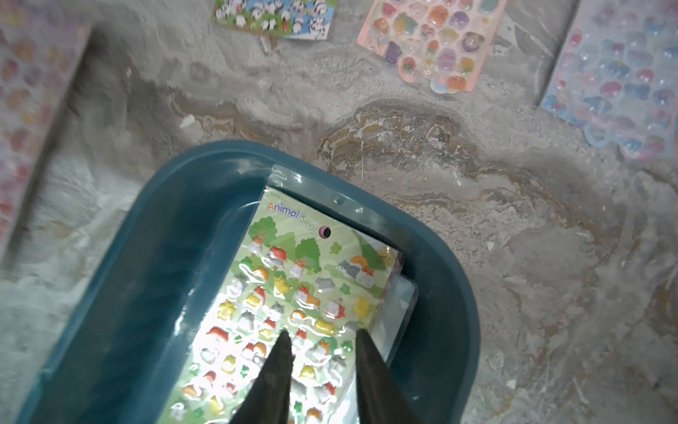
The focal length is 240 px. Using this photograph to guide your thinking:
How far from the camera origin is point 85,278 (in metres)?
0.17

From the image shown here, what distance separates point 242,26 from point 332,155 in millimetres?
126

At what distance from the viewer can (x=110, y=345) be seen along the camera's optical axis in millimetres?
121

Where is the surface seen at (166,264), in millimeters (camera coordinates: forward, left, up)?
(137, 92, -30)

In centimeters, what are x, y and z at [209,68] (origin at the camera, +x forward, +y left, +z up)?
(19.1, 9.3, 10.6)

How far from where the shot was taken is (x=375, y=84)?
186mm

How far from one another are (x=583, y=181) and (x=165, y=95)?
32.5 cm

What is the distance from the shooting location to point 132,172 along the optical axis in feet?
0.60

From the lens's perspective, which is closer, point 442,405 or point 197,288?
point 442,405

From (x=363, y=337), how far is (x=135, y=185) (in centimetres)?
19.6

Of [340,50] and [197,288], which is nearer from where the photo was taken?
[197,288]

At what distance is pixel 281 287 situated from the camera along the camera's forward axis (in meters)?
0.14

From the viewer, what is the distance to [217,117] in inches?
7.34

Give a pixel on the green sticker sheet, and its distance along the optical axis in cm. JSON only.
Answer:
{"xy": [294, 286], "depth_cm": 14.4}

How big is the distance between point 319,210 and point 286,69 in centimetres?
11.5

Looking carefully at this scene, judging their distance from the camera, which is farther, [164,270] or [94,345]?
[164,270]

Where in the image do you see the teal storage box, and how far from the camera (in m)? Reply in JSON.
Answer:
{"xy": [157, 264], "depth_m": 0.130}

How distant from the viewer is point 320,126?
0.602 feet

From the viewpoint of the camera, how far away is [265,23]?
0.636ft
